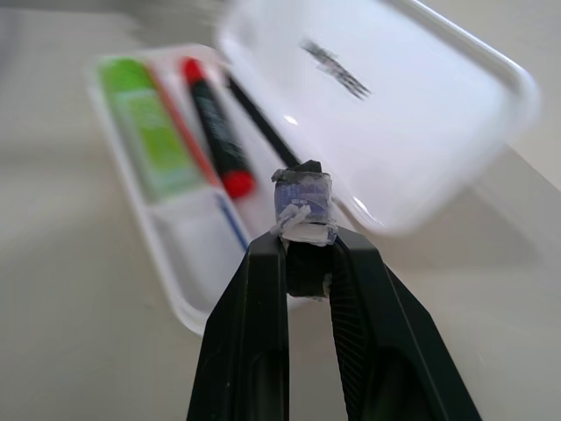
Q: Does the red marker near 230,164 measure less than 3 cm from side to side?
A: yes
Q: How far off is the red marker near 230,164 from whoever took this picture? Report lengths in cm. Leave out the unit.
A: 18.3
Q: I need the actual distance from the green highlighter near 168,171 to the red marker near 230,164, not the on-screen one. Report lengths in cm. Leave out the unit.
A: 3.3
